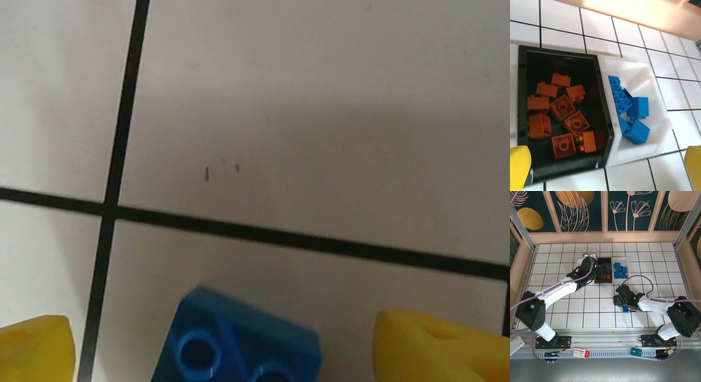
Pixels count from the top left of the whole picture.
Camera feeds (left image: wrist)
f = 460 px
In which direction and by how much should the end effector translate sideways to align with the loose blue brick at (235, 350)? Use m. Use signs: + is right. 0.003
how far away is the loose blue brick at (235, 350) from the camera in this shot
Use m. 0.096
